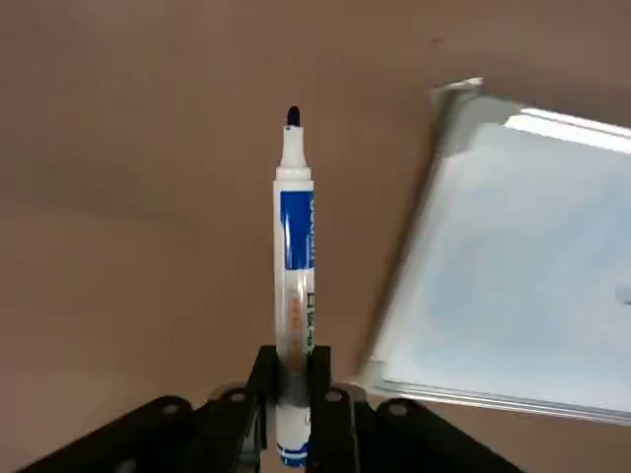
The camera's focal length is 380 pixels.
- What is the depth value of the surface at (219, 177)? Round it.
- 12 in
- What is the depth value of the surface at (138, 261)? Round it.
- 13 in
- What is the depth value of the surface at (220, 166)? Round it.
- 12 in
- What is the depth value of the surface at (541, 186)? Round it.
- 12 in
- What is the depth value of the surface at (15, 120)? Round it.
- 11 in
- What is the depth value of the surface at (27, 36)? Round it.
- 10 in
